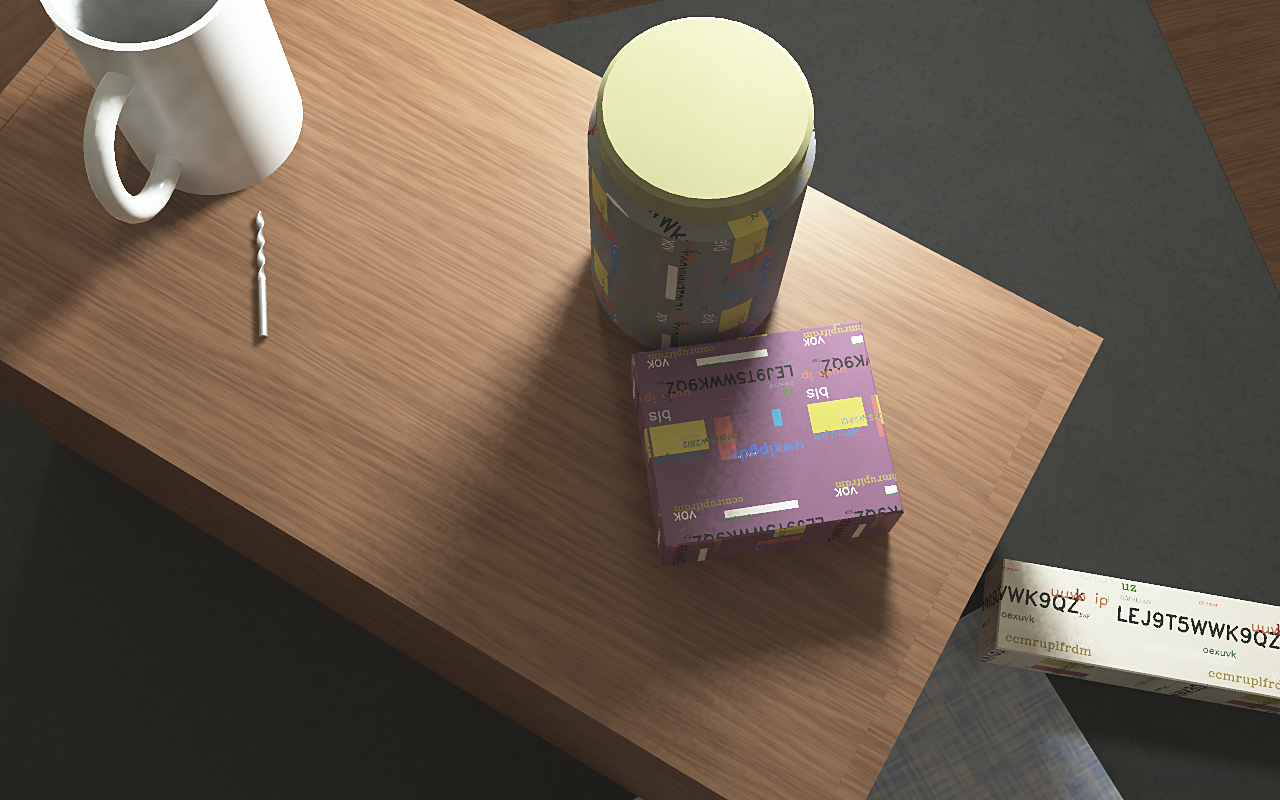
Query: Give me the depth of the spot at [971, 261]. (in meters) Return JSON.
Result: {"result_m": 0.808}
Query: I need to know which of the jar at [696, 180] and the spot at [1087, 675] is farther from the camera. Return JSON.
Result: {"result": "spot at [1087, 675]"}
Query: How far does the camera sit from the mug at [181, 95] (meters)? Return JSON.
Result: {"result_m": 0.506}
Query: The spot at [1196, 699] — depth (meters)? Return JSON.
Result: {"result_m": 0.726}
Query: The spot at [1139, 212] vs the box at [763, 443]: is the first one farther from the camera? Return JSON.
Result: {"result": true}
